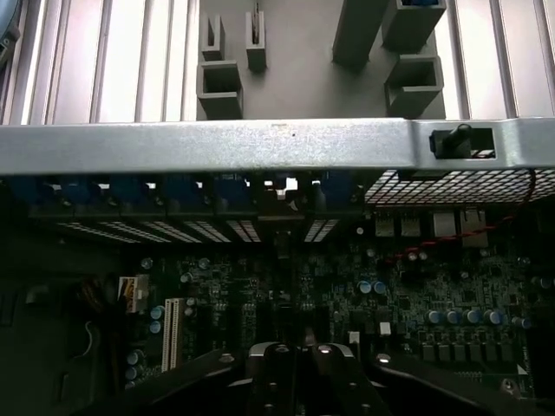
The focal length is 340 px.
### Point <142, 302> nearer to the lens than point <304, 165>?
No.

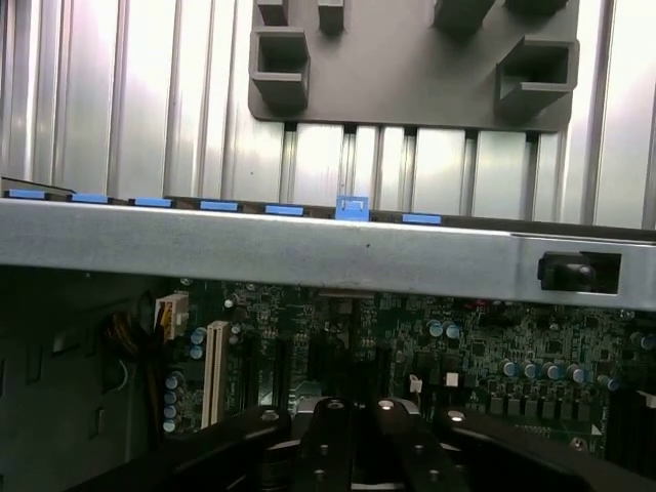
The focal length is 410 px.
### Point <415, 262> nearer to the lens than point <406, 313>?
Yes.

